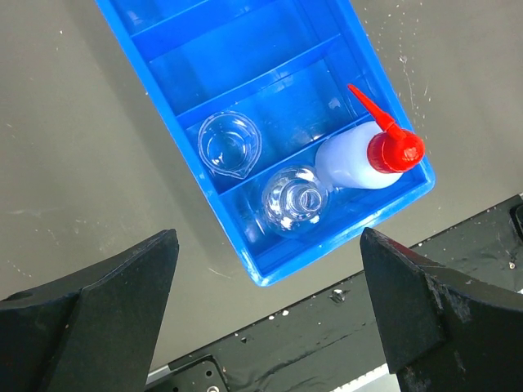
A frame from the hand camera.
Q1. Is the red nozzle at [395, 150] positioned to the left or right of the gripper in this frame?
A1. Right for the red nozzle at [395, 150].

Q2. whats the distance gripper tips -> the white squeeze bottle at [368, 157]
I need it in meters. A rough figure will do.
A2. That's about 0.15 m.

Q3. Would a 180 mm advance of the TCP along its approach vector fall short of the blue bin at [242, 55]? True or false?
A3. true

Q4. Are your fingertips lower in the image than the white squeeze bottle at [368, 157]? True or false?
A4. True.

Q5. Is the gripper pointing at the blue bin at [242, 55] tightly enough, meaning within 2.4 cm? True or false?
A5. false

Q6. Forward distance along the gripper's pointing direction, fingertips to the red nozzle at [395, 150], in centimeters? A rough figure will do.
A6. 9 cm forward.

